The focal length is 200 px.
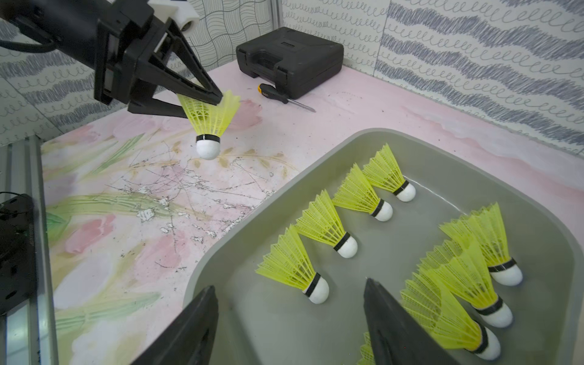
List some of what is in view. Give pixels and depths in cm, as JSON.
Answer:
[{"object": "screwdriver", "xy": [278, 95], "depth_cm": 47.5}, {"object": "held shuttlecock", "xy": [209, 125], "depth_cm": 23.8}, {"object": "mat", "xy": [126, 221], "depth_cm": 31.6}, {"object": "black case", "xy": [290, 60], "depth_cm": 47.2}, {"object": "storage box", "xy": [233, 245], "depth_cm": 22.9}]

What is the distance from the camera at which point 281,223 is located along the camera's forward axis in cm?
28.1

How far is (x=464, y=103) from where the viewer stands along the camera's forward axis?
44.3cm

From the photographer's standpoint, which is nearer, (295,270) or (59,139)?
(295,270)

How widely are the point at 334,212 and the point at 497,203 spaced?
0.642 ft

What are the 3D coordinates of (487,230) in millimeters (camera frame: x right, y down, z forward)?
(216, 53, 222)

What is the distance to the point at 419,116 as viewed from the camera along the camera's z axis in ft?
1.390

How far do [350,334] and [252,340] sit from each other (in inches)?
4.08

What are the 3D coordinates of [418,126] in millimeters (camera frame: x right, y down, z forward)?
(257, -97, 407)

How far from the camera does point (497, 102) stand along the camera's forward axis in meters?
0.402

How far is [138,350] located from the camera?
0.718ft

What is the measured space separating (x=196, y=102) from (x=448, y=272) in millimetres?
317

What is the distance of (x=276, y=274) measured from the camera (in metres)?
0.219

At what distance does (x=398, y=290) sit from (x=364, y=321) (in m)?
0.053

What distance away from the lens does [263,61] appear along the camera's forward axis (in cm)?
52.7

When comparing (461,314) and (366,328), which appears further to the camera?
(366,328)

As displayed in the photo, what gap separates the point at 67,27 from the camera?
15.8 centimetres

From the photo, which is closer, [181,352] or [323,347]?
[181,352]
